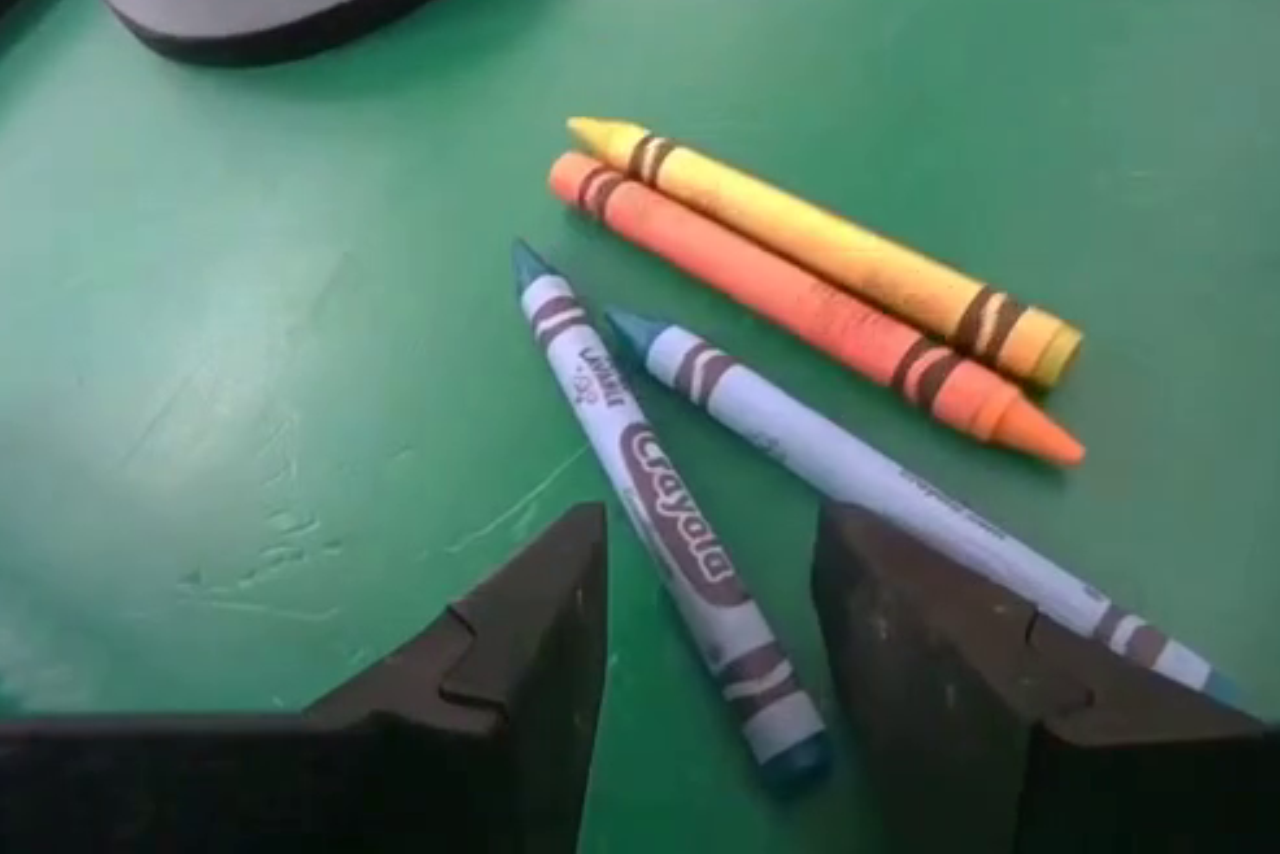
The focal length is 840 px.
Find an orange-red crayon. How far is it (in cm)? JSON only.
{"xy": [855, 333], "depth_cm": 11.3}
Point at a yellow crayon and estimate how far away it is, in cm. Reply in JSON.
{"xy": [1000, 330], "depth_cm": 10.7}
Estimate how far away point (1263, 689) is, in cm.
8.8
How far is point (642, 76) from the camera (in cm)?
15.0
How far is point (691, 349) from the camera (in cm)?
11.7
